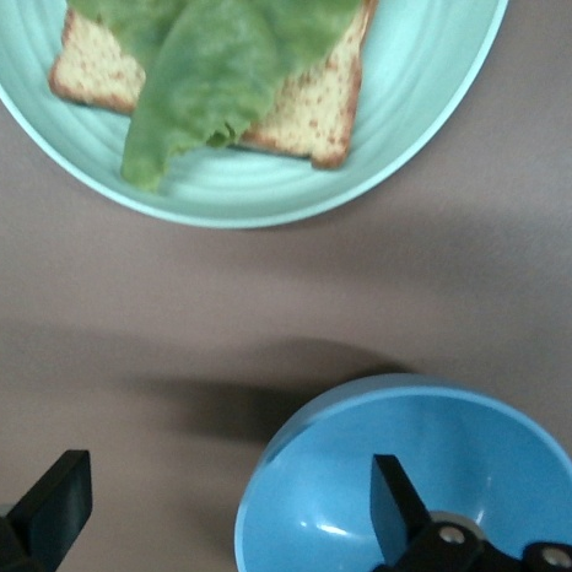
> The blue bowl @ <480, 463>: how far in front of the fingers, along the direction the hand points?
52 mm
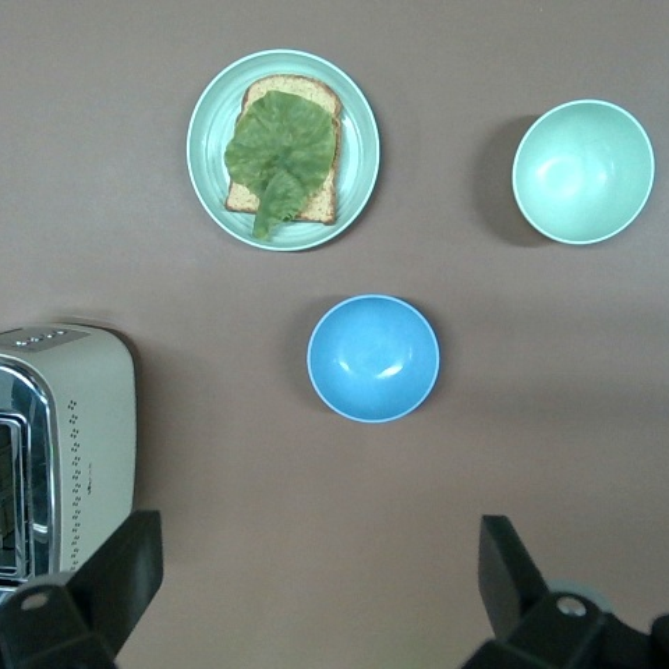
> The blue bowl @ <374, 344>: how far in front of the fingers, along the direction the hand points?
441 mm
